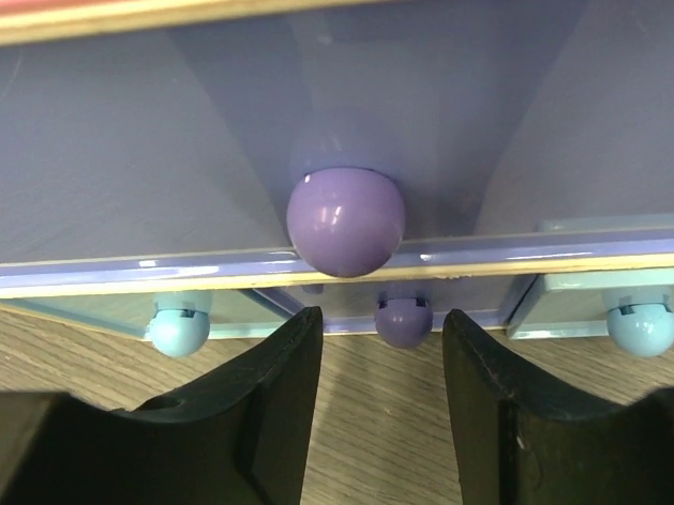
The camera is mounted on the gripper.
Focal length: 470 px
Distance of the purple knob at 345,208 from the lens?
roughly 75 mm
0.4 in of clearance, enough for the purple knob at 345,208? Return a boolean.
false
